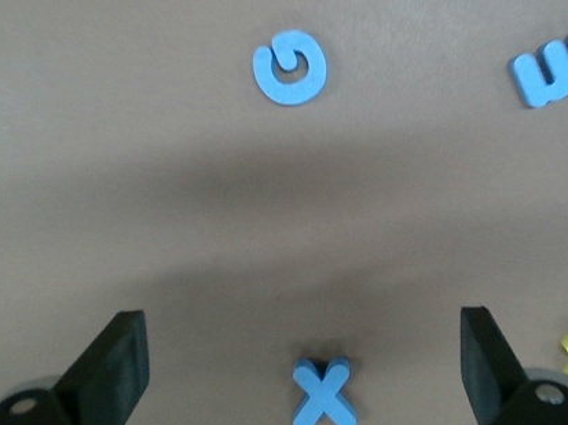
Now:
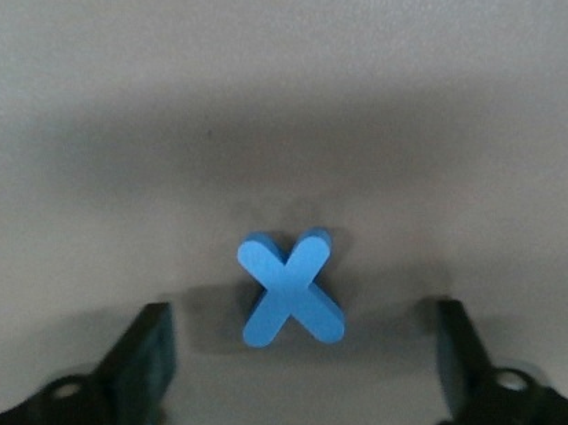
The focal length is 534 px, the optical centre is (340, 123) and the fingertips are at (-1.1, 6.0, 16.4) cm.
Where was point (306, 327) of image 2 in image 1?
[333, 419]
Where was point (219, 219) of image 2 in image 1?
[280, 350]
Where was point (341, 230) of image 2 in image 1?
[355, 359]
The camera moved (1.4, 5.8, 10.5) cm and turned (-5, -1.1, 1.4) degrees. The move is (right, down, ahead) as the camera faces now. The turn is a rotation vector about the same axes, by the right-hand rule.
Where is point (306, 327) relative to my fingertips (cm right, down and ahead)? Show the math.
Match in image 1: (333, 419)
Lens distortion: small
Corrected for the turn = (333, 419) rotated by (5, 1.1, -1.4) degrees = (350, 361)
Shift in x = 350 - 306 = 44 px
Pixels from centre = 350 - 340 = 10 px
Depth = (focal length × move right - pixels from centre × move ahead) / shift = (534 × 1.4 - 10 × 10.5) / 44 = (747.6 - 105) / 44 = 642.6 / 44 = 14.6 cm
Right of the camera = (x - centre x) × depth / focal length = (306 - 340) × 14.6 / 534 = -0.9 cm
Down from the camera = (y - centre y) × depth / focal length = (327 - 123) × 14.6 / 534 = 5.6 cm
From the fingertips = (right, down, depth) - fingertips = (-0.9, 5.6, 14.6) - (-1.1, 6.0, 16.4) = (0.2, -0.4, -1.8) cm
Between the fingers? yes
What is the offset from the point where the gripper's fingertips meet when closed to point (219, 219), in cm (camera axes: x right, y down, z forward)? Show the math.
Match in image 1: (280, 350)
Lens distortion: small
Corrected for the turn = (280, 350) rotated by (5, 1.1, -1.4) degrees = (297, 298)
Shift in y = 298 - 219 = 79 px
Pixels from centre = 298 - 123 = 175 px
Depth = (focal length × move down - pixels from centre × move ahead) / shift = (534 × 5.8 - 175 × 10.5) / 79 = (3097.2 - 1837.5) / 79 = 1259.7 / 79 = 15.9 cm
Right of the camera = (x - centre x) × depth / focal length = (219 - 340) × 15.9 / 534 = -3.6 cm
Down from the camera = (y - centre y) × depth / focal length = (219 - 123) × 15.9 / 534 = 2.9 cm
From the fingertips = (right, down, depth) - fingertips = (-3.6, 2.9, 15.9) - (-1.1, 6.0, 16.4) = (-2.5, -3.1, -0.5) cm
Between the fingers? no
